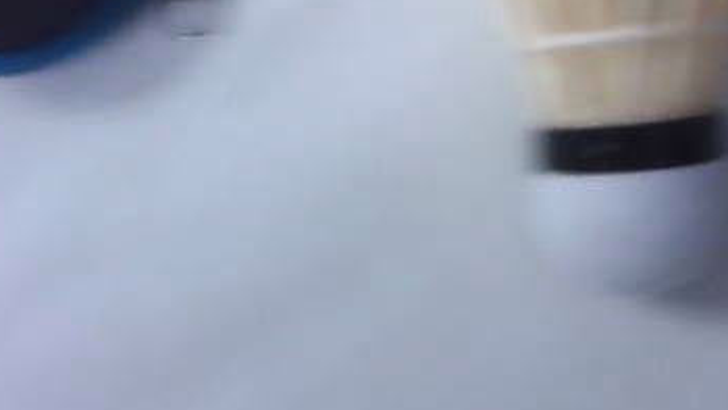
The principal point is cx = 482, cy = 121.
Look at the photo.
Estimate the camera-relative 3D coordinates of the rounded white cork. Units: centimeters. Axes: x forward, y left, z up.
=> (12.2, -2.1, -1.4)
